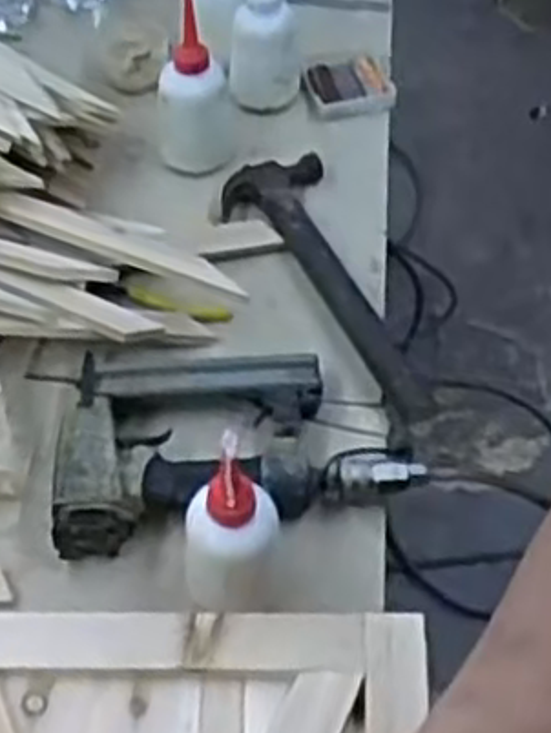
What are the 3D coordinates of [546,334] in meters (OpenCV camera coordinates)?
(0.384, -0.048, 1.710)

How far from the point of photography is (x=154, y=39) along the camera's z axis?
109.6 centimetres

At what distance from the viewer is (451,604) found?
1491 millimetres

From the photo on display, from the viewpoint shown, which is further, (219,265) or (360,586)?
(219,265)

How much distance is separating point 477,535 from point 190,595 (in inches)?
33.55

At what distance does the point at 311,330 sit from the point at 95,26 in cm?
45.5

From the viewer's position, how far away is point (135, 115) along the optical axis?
1.033 metres

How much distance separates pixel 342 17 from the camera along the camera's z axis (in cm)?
111.6

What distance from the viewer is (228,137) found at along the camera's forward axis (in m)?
0.980

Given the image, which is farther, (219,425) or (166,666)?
(219,425)

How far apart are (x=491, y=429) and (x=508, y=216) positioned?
0.374m

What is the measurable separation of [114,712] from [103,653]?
0.085 feet

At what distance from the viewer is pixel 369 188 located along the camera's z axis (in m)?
0.956

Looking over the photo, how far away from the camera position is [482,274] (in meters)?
1.740

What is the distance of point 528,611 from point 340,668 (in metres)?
0.169

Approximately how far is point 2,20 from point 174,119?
27.2cm

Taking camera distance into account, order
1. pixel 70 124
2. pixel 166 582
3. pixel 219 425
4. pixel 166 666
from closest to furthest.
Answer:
pixel 166 666 < pixel 166 582 < pixel 219 425 < pixel 70 124

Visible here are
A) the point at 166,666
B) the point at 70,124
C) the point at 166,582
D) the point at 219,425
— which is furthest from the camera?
the point at 70,124

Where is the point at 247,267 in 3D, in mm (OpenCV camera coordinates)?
(-22, -78, 911)

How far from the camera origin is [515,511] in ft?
5.150

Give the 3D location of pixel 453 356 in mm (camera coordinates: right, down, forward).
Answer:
(247, -16, 1668)

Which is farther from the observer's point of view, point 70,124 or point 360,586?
point 70,124

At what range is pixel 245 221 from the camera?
0.932 metres
